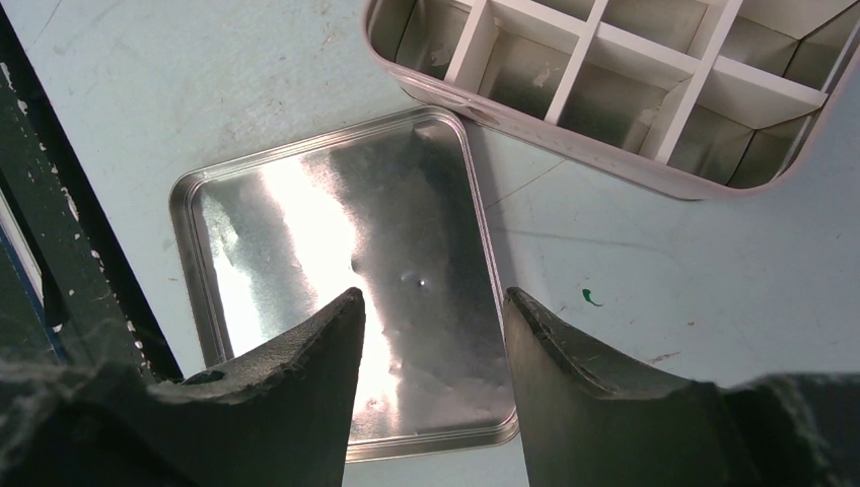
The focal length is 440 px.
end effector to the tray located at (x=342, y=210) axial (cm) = 9.5
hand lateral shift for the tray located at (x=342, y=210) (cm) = 5.2 to the left
